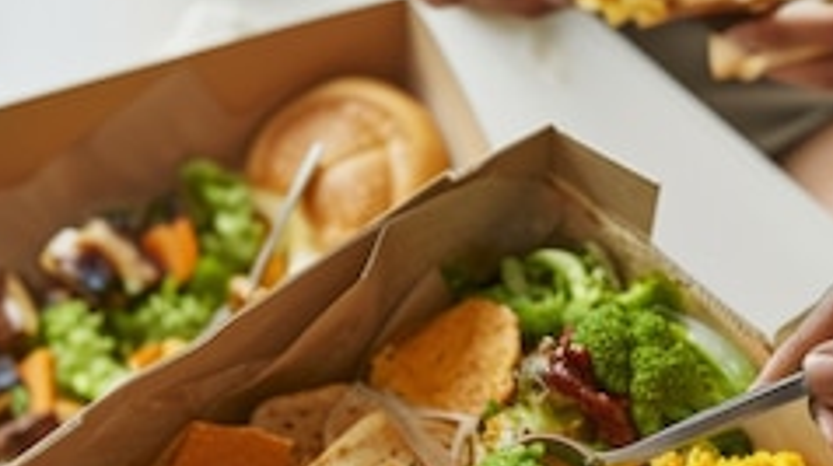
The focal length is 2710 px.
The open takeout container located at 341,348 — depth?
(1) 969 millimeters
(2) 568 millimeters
1
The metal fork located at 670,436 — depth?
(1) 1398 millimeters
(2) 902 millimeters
2
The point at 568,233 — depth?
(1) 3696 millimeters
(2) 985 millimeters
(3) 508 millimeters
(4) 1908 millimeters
2
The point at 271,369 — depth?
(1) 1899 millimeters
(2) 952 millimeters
2
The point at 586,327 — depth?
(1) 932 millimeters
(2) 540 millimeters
1
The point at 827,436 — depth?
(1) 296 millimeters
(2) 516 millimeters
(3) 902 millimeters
3
